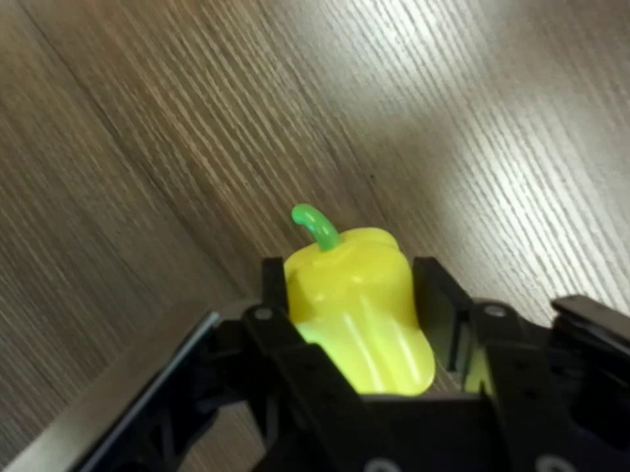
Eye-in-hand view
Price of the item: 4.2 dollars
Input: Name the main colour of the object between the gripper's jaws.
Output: The object between the jaws is yellow.
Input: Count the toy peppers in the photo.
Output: There is one toy pepper.
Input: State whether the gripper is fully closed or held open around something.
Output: Held open around an object
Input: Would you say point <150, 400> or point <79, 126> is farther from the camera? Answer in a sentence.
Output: That's point <79, 126>.
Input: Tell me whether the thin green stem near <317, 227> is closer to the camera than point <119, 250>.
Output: yes
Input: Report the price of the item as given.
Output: The item's price is 4.2 dollars.
